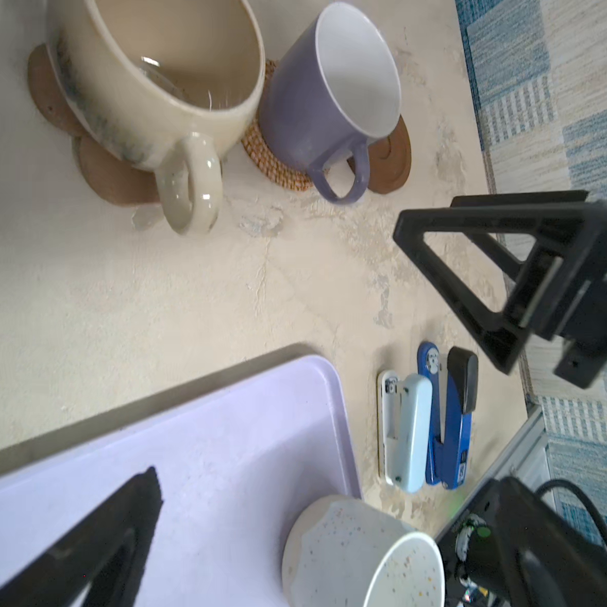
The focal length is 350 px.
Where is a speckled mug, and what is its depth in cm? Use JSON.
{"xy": [364, 568], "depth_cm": 21.4}
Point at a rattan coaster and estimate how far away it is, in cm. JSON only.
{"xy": [291, 179], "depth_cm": 31.0}
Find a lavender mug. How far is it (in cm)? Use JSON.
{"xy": [330, 108], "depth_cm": 23.3}
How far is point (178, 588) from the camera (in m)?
0.225
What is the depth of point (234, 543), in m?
0.250
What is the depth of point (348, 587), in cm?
21.1
